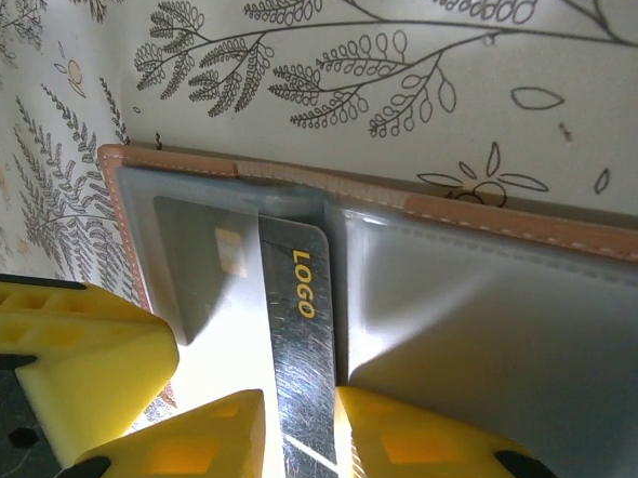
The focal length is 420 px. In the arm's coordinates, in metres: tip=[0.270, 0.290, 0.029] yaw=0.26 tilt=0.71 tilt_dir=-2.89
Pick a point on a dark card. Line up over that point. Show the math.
Dark card: pixel (297, 313)
Spot straight below the gripper: (334, 376)
Gap right in the image ≈ -0.011 m
Gap up in the image ≈ 0.014 m
Image right, in the arm's axes = (cos(yaw), sin(yaw)) = (cos(0.26), sin(0.26)) = (0.966, 0.257)
Image up, in the arm's axes = (-sin(yaw), cos(yaw)) = (-0.257, 0.966)
Move = gap right * image right + gap up * image up = -0.011 * (0.966, 0.257) + 0.014 * (-0.257, 0.966) = (-0.014, 0.011) m
New position = tip + move = (0.270, 0.290) + (-0.014, 0.011) = (0.256, 0.301) m
Distance to move = sqrt((-0.014)^2 + 0.011^2) = 0.018 m
Lined up already (within 0.02 m)? 0.018 < 0.02, so yes
